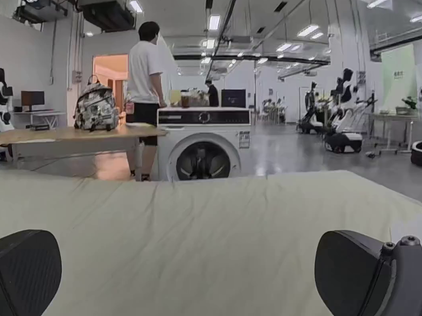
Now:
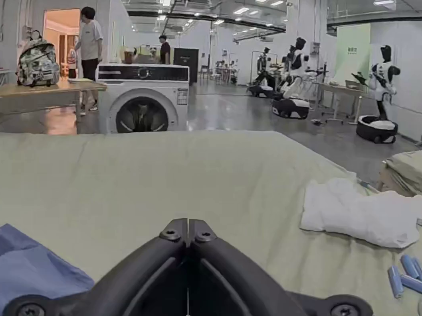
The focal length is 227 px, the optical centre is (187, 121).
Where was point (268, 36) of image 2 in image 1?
[312, 70]
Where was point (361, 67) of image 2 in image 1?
[409, 90]
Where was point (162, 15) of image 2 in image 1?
[207, 58]
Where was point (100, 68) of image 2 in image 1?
[160, 113]
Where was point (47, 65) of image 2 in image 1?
[106, 109]
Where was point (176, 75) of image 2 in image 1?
[237, 118]
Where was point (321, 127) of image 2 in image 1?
[376, 159]
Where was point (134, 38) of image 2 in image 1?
[181, 81]
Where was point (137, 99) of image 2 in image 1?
[198, 143]
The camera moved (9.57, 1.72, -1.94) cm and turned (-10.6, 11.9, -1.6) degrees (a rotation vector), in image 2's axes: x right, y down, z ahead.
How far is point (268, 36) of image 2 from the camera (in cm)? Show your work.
Match in image 1: (312, 70)
Lens distortion: too large to triangulate
Depth ~ 727.3 cm
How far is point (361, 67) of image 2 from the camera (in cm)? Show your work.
Match in image 1: (409, 90)
Lens distortion: too large to triangulate
Depth ~ 363.3 cm
